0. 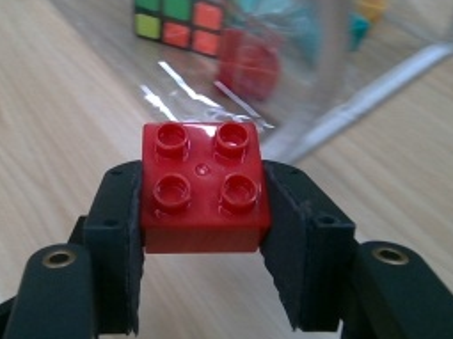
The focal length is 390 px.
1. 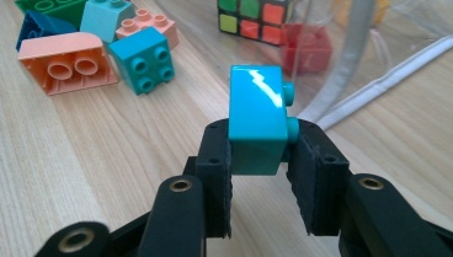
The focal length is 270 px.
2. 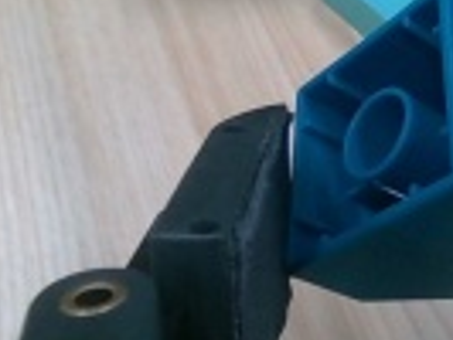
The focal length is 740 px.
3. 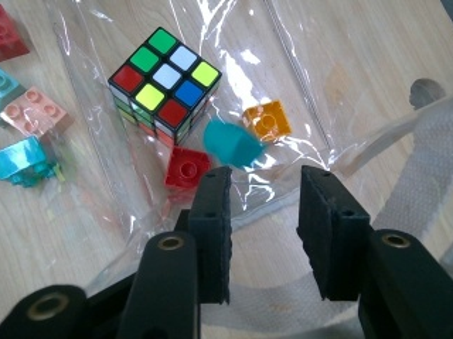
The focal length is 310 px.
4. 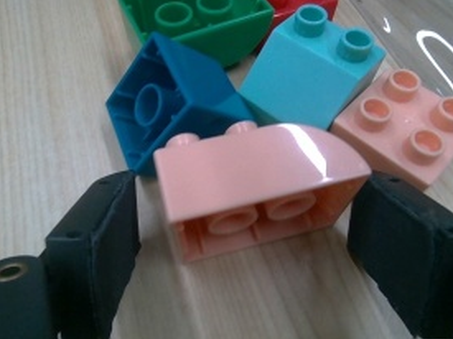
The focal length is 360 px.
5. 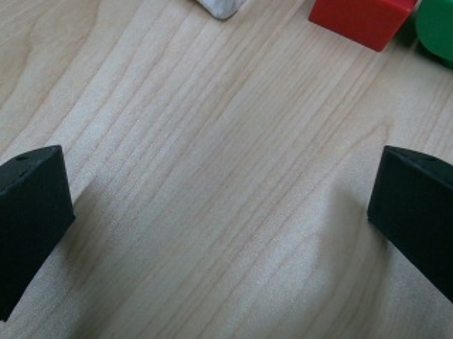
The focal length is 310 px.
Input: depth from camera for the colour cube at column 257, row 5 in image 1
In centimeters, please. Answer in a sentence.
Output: That's 19.2 centimeters.
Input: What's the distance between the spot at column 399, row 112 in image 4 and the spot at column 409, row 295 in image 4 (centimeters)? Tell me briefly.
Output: 5.8 centimeters or so.
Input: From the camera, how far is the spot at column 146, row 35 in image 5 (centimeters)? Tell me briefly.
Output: Roughly 11.9 centimeters from the viewpoint.
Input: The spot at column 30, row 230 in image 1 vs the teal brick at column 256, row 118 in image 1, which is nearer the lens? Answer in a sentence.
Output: The teal brick at column 256, row 118 in image 1 is the nearer one.
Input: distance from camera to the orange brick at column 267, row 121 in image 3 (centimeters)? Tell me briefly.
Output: 26.3 centimeters or so.
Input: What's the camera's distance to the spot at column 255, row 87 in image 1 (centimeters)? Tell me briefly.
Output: Somewhere near 8.2 centimeters.
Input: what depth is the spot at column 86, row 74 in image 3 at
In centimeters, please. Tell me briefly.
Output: Close to 25.9 centimeters.
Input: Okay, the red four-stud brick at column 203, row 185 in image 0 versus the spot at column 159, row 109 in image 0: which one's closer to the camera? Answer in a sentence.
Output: The red four-stud brick at column 203, row 185 in image 0 is closer to the camera.
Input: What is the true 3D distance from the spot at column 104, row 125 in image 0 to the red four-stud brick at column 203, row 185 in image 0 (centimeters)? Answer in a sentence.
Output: It comes to 11.8 centimeters.
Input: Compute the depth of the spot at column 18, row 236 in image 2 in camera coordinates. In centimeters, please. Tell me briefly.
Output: 17.4 centimeters from the camera.
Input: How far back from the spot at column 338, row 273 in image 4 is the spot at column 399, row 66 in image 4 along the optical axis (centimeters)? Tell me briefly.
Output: 4.2 centimeters more distance.
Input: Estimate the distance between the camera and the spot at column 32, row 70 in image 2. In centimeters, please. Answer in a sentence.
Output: I'd say 20.2 centimeters.
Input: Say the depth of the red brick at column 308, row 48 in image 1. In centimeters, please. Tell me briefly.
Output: Somewhere near 17.9 centimeters.
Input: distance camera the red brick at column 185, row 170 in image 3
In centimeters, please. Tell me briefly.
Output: About 24.1 centimeters from the camera.
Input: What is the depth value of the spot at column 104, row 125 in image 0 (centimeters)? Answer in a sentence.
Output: It's about 19.3 centimeters away.
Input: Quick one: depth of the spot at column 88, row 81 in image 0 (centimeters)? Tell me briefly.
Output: Maybe 20.8 centimeters.
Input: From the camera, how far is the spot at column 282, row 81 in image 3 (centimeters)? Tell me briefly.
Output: Looks like 29.2 centimeters.
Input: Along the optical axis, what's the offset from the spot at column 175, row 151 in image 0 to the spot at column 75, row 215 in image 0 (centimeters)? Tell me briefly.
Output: Around 6.8 centimeters deeper.
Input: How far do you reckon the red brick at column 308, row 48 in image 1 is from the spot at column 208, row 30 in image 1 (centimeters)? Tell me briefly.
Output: Close to 9.1 centimeters.
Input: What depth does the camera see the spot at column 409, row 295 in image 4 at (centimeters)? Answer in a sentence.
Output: The spot at column 409, row 295 in image 4 sits about 7.1 centimeters away.
